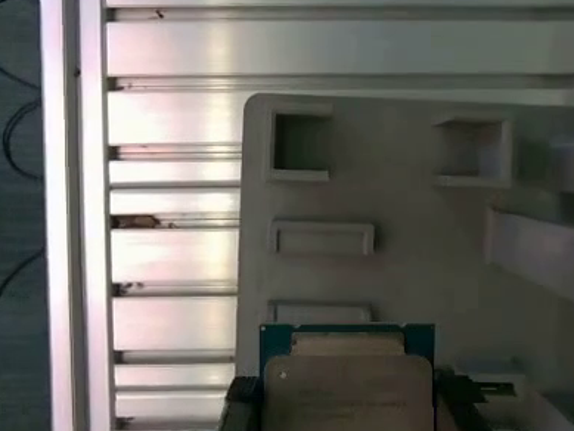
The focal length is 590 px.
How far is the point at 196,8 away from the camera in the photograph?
0.331 meters

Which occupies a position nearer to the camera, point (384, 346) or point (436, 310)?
point (384, 346)

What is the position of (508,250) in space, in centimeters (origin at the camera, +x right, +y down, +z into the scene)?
(11.7, 1.8, 30.6)

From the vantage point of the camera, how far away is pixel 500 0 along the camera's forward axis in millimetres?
327

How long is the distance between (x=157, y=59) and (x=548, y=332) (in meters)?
0.277

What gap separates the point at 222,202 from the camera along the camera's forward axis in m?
0.341

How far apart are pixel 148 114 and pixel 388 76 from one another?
14.0 cm

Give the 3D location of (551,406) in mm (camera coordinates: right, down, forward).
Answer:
(149, 107, 329)

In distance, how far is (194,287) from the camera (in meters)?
0.346

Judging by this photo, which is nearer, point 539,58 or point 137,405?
point 539,58

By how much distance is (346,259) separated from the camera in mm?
334

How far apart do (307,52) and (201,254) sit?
13.2 centimetres

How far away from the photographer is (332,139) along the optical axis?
330mm

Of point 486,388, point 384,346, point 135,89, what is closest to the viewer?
point 384,346

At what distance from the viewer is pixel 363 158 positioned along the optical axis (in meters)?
0.330

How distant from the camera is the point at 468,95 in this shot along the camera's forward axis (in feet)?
1.094

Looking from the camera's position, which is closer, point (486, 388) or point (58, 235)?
point (486, 388)

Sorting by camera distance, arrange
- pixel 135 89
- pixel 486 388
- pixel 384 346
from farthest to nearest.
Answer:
1. pixel 135 89
2. pixel 486 388
3. pixel 384 346

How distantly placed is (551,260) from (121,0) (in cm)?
26.6

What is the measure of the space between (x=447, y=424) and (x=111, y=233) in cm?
25.2

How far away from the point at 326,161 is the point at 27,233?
39.76 inches

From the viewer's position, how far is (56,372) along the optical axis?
0.350m

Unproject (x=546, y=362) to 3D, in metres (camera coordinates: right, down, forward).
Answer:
(0.152, 0.086, 0.342)
